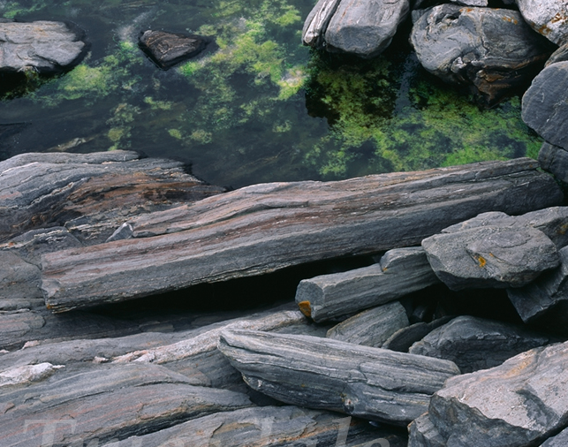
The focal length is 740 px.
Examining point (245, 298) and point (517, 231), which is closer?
point (517, 231)

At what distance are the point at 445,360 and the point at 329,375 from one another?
0.66m

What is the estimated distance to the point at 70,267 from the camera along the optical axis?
16.8 feet

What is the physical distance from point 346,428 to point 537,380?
1.20 metres

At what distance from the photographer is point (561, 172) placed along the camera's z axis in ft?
19.4

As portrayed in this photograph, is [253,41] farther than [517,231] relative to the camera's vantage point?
Yes

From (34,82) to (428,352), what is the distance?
5.46 m

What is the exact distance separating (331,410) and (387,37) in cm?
435

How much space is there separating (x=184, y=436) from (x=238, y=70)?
478 centimetres

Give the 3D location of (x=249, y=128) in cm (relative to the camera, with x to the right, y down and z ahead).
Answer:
(-34, -97, 746)

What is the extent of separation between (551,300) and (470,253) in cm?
56

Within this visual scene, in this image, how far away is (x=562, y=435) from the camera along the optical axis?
3218 mm

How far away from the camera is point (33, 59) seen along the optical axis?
26.2 feet

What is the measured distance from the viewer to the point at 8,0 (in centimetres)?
876

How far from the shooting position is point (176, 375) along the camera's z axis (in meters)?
4.48

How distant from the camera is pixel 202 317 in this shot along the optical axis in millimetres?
5311

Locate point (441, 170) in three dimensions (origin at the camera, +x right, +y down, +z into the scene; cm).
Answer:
(130, -44, 604)

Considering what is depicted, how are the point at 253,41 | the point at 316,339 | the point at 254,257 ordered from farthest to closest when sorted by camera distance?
the point at 253,41 > the point at 254,257 > the point at 316,339

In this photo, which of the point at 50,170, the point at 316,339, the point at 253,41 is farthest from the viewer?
the point at 253,41

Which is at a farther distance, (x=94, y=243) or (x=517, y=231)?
(x=94, y=243)

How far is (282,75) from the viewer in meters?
7.85

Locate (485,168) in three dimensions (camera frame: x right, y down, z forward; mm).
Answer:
(1668, -462, 6057)

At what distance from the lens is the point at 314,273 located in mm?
5596
